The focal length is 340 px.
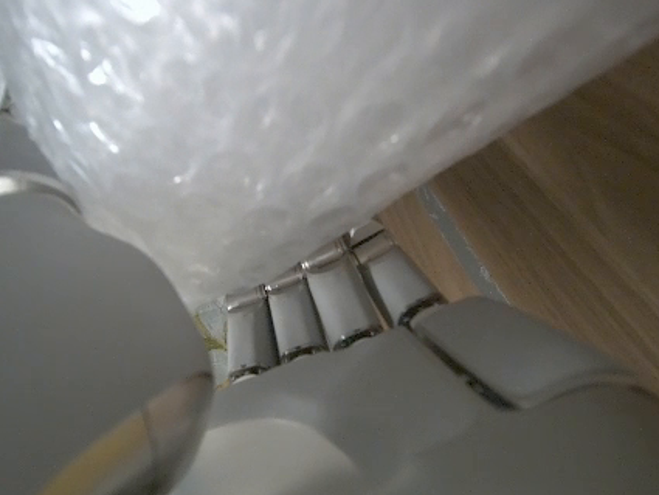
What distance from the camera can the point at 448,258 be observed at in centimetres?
33.4

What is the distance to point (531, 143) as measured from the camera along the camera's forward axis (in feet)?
0.817

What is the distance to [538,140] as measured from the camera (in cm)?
24.5

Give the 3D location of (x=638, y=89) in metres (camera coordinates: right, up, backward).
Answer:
(0.138, 0.066, -0.197)

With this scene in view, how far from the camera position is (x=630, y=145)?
0.203 meters

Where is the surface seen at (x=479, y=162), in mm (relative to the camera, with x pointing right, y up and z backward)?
(106, 57, -287)

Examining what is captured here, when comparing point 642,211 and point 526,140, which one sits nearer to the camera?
point 642,211

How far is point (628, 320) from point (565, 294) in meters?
0.032

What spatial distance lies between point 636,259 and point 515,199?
0.239ft

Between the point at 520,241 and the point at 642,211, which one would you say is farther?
the point at 520,241

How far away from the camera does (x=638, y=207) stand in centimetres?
20.5

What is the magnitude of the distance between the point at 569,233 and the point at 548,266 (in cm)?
2.4

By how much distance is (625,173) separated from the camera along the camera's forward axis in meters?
0.208

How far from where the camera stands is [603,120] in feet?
0.693

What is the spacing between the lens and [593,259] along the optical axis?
0.746ft

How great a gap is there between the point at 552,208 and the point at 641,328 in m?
0.072
